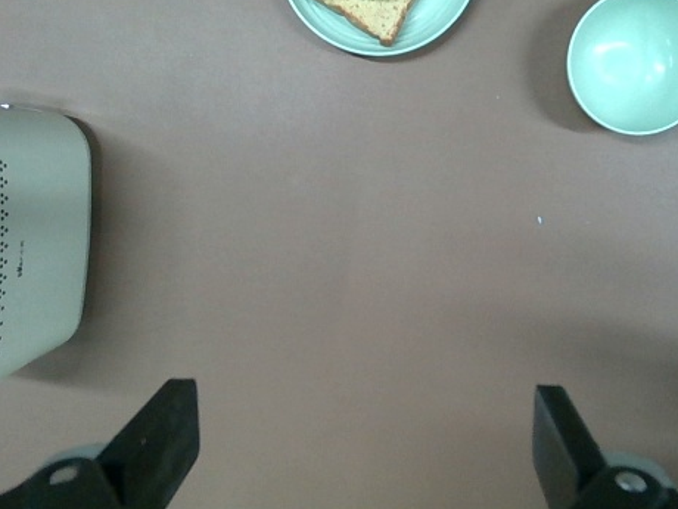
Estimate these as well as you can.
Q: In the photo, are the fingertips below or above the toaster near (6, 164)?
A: Below.
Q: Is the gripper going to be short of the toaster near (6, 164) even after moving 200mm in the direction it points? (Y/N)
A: Y.
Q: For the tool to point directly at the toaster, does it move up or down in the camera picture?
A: Up.
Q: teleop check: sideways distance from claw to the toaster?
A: Left by 316mm.
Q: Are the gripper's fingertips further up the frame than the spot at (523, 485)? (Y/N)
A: Y.
